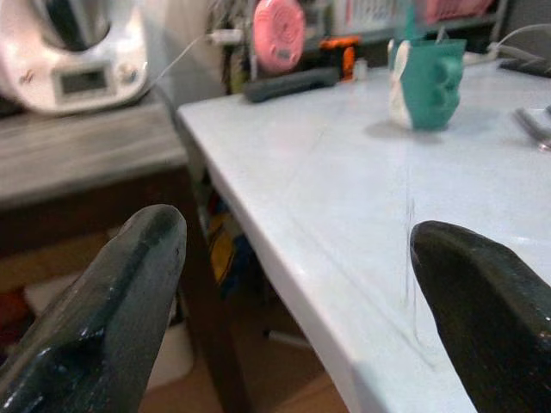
Which is at less depth: the spot at (218, 125) or the spot at (82, 176)?

Of the two, the spot at (218, 125) and the spot at (82, 176), the one nearest the camera is the spot at (82, 176).

Give me the depth of the mug located at (428, 79). Report lengths in centimetres.

In camera coordinates, the mug located at (428, 79) has a depth of 36.9 cm.

the depth at the spot at (129, 363) (centimetres)?

The image puts the spot at (129, 363) at a depth of 6.6 cm.

Between the spot at (432, 225) and the spot at (478, 351), what's closest to the camera?

Of the spot at (432, 225) and the spot at (478, 351), the camera is closer to the spot at (478, 351).

Give me the depth of the spot at (465, 354). Report lengths in centimetres.

The z-distance from the camera to the spot at (465, 354) is 7.6 cm.

Tell me the distance from the viewpoint to the spot at (11, 297). Report lengths in centimetres.

Relative to the camera, the spot at (11, 297) sits at a depth of 94.0 cm.

What is the true 3D distance from the spot at (11, 297) to the mug located at (428, 79) (centimetres)?

The distance from the spot at (11, 297) to the mug located at (428, 79) is 111.9 cm.

